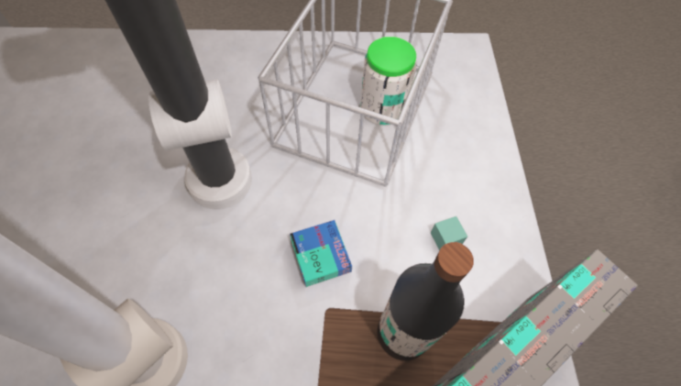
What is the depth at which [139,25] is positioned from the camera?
1.346 ft

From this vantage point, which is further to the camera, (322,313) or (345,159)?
(345,159)

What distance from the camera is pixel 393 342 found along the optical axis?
1.786 ft

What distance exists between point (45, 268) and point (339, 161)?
0.484 m

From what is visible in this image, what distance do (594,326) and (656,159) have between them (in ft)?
5.004

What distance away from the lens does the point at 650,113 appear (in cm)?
173.1

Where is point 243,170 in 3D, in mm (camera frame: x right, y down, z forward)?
(-159, -38, 715)

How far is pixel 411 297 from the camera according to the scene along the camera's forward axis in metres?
0.437

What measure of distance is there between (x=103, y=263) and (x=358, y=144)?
1.417 feet

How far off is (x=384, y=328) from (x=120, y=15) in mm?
452

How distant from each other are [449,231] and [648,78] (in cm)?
171.2

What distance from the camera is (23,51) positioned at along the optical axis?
0.881m

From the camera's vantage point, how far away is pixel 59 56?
87.7 cm

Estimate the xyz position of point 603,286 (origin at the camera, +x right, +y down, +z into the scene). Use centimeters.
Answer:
(28.1, 10.0, 46.4)

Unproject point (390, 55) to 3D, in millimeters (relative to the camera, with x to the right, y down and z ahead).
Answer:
(82, -224, 705)

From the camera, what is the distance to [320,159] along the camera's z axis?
757 millimetres

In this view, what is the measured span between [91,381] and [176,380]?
0.128 m

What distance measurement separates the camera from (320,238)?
0.667 metres

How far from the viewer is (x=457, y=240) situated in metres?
0.661
